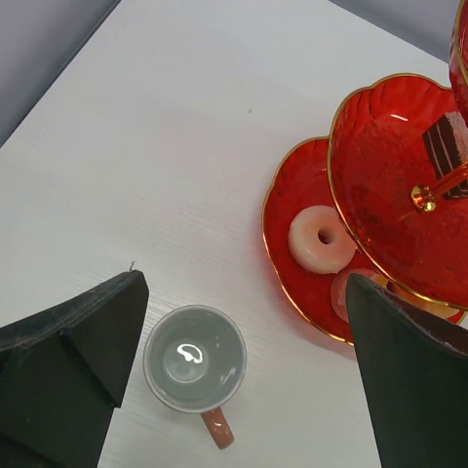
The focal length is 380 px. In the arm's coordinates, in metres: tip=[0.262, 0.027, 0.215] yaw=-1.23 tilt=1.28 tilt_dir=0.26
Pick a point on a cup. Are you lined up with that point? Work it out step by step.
Cup: pixel (196, 353)
Where the gripper would land, going straight down: (205, 327)
Error right in the picture ≈ -0.003 m
Error up in the picture ≈ -0.016 m
Picture right, in the arm's axes = (cos(yaw), sin(yaw)) = (cos(-1.23), sin(-1.23)) = (0.334, -0.942)
Picture up, in the arm's axes = (-sin(yaw), cos(yaw)) = (0.942, 0.334)
Move = error right · picture right + error up · picture up = -0.003 · (0.334, -0.942) + (-0.016) · (0.942, 0.334) = (-0.016, -0.003) m
Target = tip + move = (0.262, 0.027) + (-0.016, -0.003) = (0.246, 0.024) m
Length of the move = √((-0.016)² + (-0.003)²) = 0.016 m
Lined up (within 0.02 m)? 0.016 < 0.02, so yes
